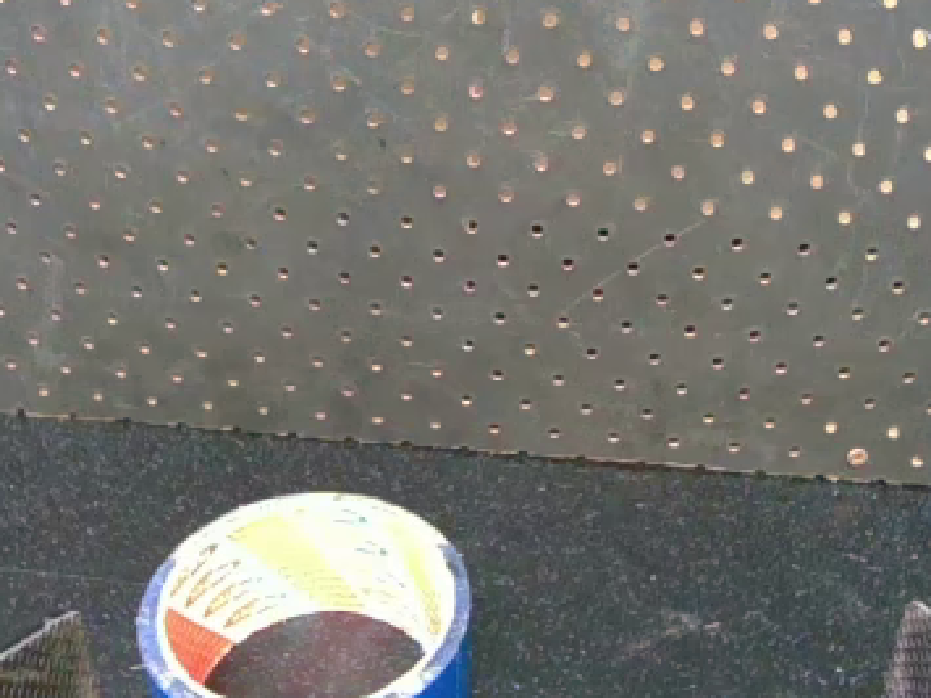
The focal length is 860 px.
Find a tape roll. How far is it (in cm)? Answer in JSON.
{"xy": [308, 554], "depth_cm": 27.6}
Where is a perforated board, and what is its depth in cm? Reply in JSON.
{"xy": [798, 177], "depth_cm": 31.4}
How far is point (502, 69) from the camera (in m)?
0.307
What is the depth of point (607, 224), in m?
0.329
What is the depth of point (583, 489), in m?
0.362
